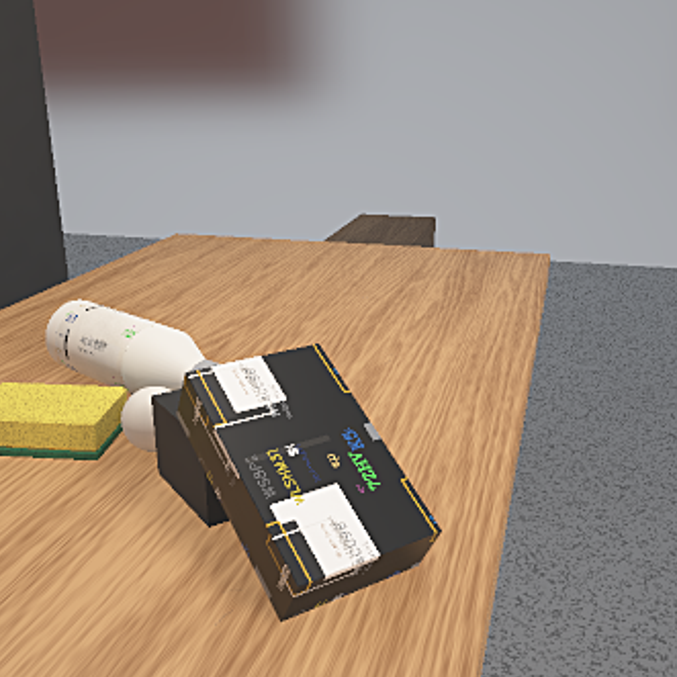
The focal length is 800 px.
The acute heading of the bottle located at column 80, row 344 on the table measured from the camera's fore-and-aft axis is 49°.
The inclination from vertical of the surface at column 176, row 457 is 0°.
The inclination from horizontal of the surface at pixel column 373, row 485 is 30°.
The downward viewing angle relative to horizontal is 19°.
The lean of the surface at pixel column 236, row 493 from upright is 1°.
